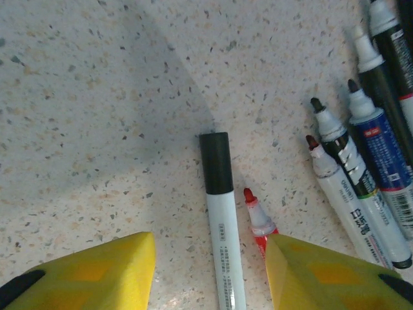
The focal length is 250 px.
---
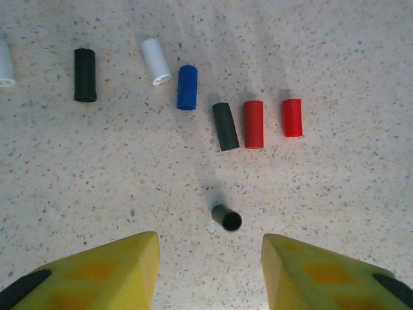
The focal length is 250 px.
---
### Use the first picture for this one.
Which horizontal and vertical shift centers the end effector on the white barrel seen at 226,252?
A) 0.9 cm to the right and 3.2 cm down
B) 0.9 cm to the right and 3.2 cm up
A

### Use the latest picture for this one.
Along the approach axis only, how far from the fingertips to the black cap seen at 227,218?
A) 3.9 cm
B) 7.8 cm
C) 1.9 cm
B

